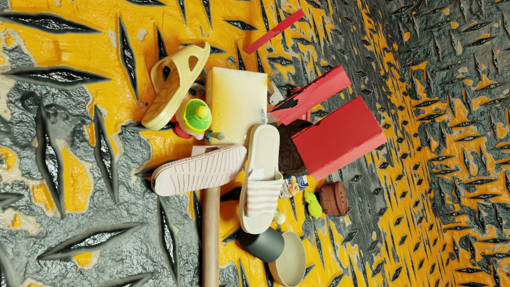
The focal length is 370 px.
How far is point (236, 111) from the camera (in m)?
0.861
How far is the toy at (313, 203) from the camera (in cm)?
123.1
